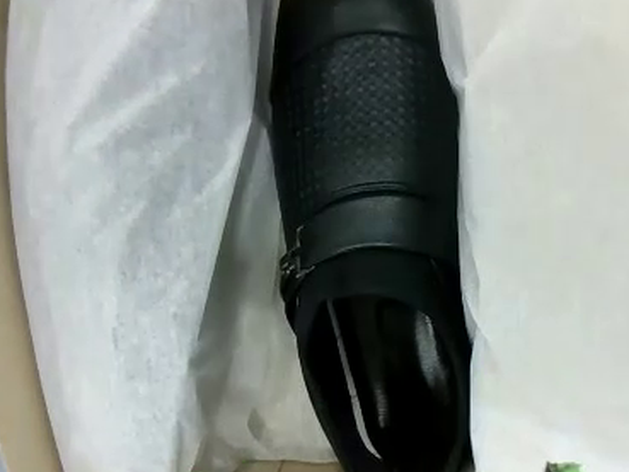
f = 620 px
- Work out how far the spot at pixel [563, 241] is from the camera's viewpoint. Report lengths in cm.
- 17.9 cm or so.
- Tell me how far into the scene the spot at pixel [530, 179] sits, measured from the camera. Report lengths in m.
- That's 0.179 m.
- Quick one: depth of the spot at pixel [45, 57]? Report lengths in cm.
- The depth is 21.4 cm.
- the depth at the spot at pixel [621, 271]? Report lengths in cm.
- Approximately 17.7 cm.
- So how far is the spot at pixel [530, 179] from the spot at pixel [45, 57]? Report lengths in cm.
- 17.7 cm or so.
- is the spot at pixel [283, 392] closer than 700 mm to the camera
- Yes.
